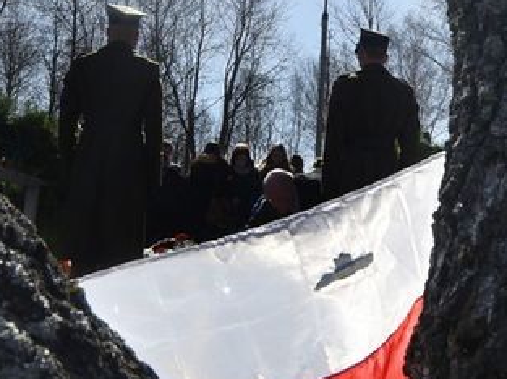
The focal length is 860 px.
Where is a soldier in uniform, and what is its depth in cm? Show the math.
Pixel: (110, 148)
Endpoints: (101, 268), (120, 5)
Size in pixels = √((120 - 101)² + (268 - 5)²) = 264 px
Physical size ≈ 142.5 cm
Distance from the camera = focal length · physical size / size in pixels = 860 · 142.5 / 264 = 464.2 cm
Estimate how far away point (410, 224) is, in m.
3.272
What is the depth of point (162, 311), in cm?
273.9
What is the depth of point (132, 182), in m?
4.673
